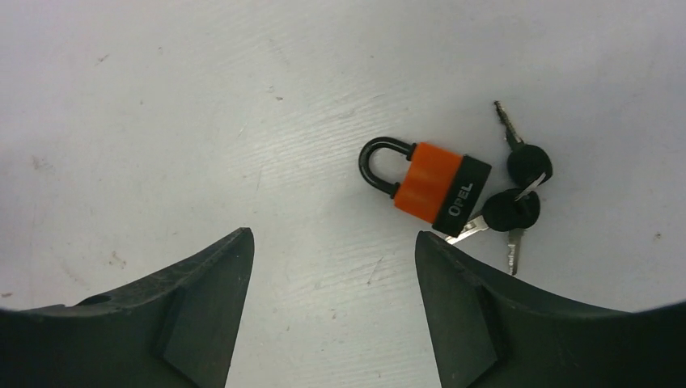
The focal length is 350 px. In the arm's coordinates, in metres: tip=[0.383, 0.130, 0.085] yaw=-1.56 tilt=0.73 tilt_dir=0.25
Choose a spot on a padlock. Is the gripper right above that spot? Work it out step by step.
Padlock: at (437, 193)
Where the gripper would land: (361, 201)
Error right in the image ≈ 0.046 m
Error up in the image ≈ 0.010 m
Image right, in the arm's axes = (cos(yaw), sin(yaw)) = (cos(-1.56), sin(-1.56)) = (0.011, -1.000)
Image up, in the arm's axes = (-sin(yaw), cos(yaw)) = (1.000, 0.011)
Move = error right · image right + error up · image up = 0.046 · (0.011, -1.000) + 0.010 · (1.000, 0.011) = (0.011, -0.046) m
Goal = tip + move = (0.383, 0.130) + (0.011, -0.046) = (0.394, 0.084) m
Distance to move = √(0.011² + (-0.046)²) = 0.047 m
Lined up (within 0.02 m)? 0.047 ≥ 0.02, so no
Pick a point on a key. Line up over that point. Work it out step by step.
Key: at (530, 165)
Where the gripper would land: (361, 201)
Error right in the image ≈ 0.098 m
Error up in the image ≈ 0.026 m
Image right, in the arm's axes = (cos(yaw), sin(yaw)) = (cos(-1.56), sin(-1.56)) = (0.011, -1.000)
Image up, in the arm's axes = (-sin(yaw), cos(yaw)) = (1.000, 0.011)
Move = error right · image right + error up · image up = 0.098 · (0.011, -1.000) + 0.026 · (1.000, 0.011) = (0.027, -0.098) m
Goal = tip + move = (0.383, 0.130) + (0.027, -0.098) = (0.410, 0.032) m
Distance to move = √(0.027² + (-0.098)²) = 0.102 m
Lined up already (within 0.02 m)? 0.102 ≥ 0.02, so no
